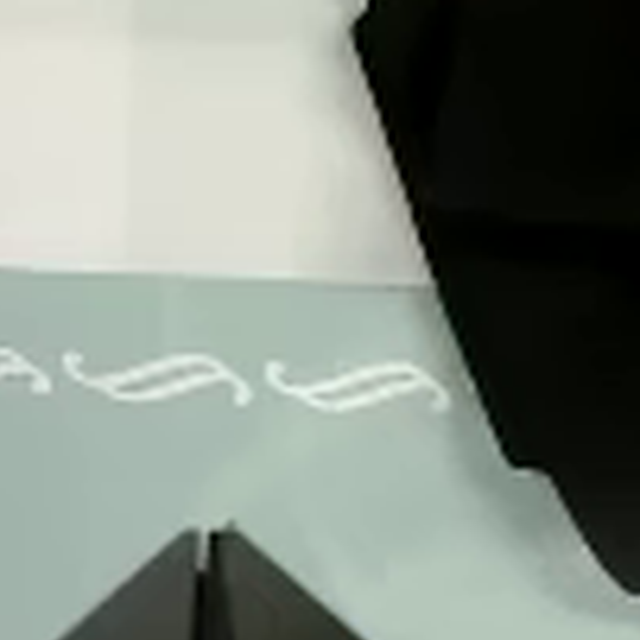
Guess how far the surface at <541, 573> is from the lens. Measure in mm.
294
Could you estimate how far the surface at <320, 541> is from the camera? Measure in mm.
287
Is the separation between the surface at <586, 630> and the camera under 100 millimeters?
no
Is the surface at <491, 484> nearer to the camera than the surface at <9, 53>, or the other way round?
surface at <9, 53>
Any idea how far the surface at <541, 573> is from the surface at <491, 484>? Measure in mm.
23
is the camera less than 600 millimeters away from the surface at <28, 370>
yes
